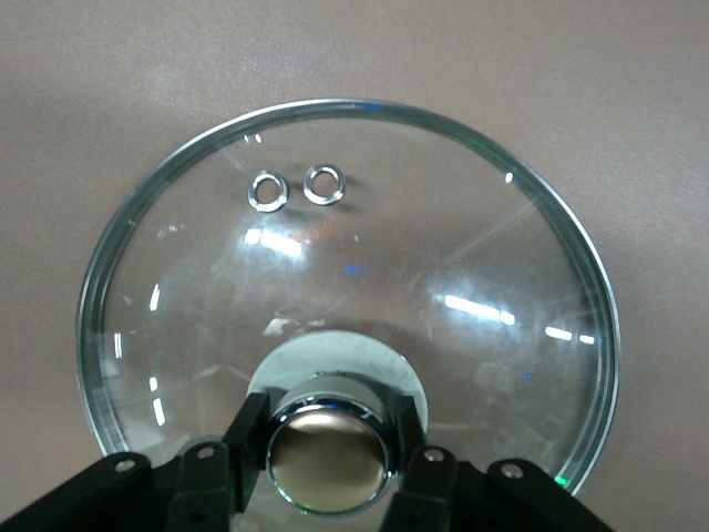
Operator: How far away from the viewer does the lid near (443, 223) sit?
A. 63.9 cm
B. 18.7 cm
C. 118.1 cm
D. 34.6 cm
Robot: B
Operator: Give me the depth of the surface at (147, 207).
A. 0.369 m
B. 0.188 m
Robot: B
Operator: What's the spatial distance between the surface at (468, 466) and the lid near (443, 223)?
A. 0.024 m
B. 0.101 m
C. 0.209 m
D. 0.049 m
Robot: B
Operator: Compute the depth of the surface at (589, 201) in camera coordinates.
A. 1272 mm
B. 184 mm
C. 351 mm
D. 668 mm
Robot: B
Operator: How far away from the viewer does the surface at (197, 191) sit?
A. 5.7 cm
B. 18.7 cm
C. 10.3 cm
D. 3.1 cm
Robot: B
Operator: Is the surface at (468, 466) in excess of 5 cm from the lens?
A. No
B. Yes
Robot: B
